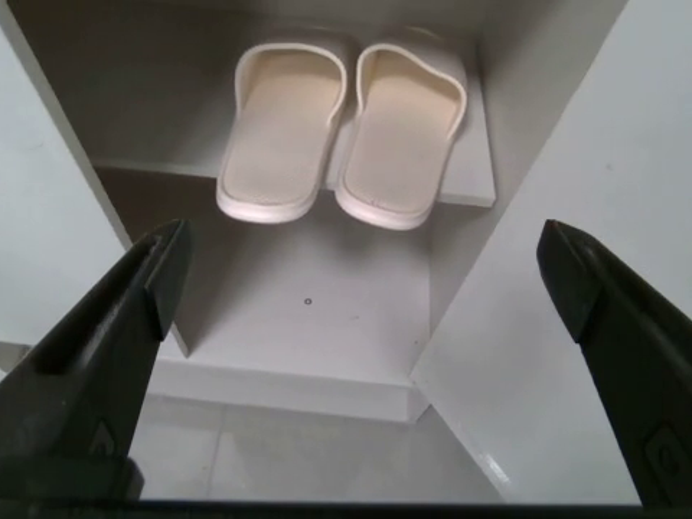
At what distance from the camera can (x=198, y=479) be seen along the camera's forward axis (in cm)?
61.9

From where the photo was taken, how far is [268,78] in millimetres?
421

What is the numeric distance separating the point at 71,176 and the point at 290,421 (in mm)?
468

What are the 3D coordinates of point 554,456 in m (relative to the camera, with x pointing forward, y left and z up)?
(0.394, -0.173, -0.163)

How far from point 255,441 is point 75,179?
0.459 m

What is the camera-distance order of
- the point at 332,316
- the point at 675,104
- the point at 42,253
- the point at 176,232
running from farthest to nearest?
the point at 332,316
the point at 42,253
the point at 675,104
the point at 176,232

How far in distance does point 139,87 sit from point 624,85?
1.279 ft

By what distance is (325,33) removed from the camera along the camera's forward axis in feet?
1.492

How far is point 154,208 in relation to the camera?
2.034ft

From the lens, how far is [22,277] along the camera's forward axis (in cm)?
41.6

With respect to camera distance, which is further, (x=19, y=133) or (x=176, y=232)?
(x=19, y=133)

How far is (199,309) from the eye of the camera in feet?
1.855

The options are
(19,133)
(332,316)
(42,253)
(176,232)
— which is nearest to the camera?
(176,232)

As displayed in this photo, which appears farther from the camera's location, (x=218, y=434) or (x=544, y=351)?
(x=218, y=434)

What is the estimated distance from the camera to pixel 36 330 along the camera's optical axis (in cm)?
50.7

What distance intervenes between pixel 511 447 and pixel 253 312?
12.46 inches

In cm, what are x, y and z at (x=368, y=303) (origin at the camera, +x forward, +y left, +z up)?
(58.1, -2.7, -5.3)

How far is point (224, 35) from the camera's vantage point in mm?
475

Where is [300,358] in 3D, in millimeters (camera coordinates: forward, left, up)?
(550, 53, -115)

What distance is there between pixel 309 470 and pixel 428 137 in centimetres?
47.2

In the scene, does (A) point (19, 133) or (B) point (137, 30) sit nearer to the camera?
(A) point (19, 133)

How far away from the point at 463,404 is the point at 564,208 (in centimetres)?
26.2

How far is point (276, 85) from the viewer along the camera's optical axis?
0.419 m
